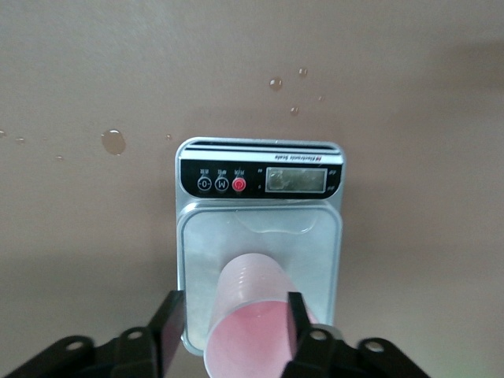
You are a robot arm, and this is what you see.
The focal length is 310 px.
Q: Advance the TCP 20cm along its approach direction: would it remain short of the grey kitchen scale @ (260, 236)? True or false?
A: false
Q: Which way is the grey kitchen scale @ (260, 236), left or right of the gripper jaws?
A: right
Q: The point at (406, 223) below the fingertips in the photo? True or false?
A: false
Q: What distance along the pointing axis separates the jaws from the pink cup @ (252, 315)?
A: 3.9cm
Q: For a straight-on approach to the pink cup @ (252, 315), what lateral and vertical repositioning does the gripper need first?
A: right 0.9cm, down 2.4cm
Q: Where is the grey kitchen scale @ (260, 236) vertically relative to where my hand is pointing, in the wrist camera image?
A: up 1.5cm
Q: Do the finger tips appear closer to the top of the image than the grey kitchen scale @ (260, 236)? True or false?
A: false
